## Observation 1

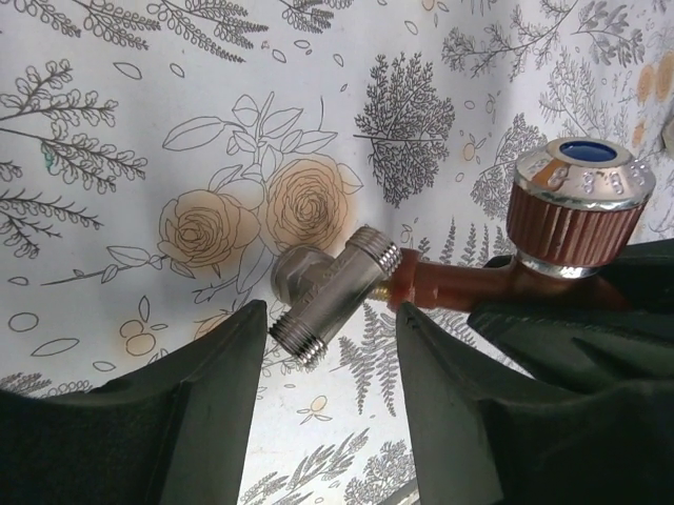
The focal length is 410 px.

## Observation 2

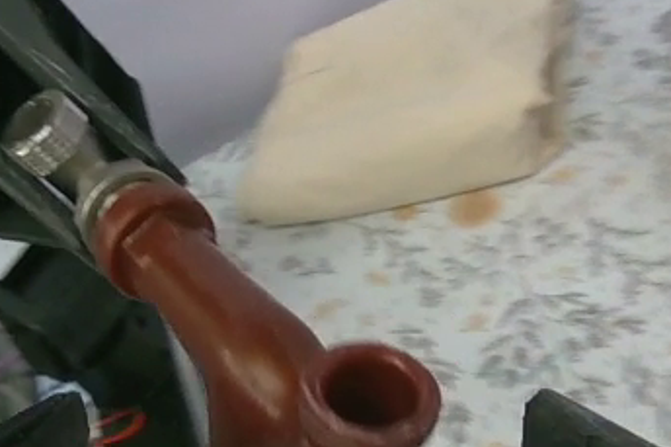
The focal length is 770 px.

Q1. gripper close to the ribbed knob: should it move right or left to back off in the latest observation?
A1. right

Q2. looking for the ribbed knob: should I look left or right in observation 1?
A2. right

